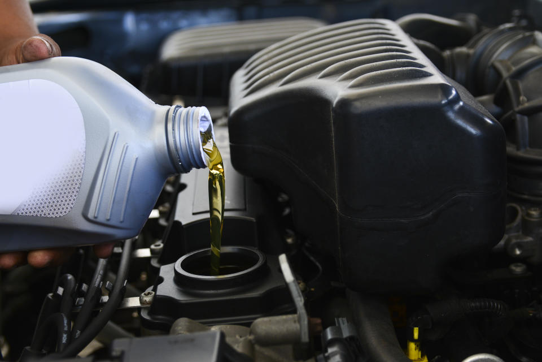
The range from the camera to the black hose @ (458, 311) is 54.9 cm.
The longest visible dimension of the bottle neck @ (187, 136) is 4.1 cm.
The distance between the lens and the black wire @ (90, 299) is 56.6 cm.
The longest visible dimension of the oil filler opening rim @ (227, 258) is 5.9 cm.
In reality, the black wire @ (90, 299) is 0.9 cm wide.
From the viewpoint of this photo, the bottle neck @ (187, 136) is 54.7 cm away.
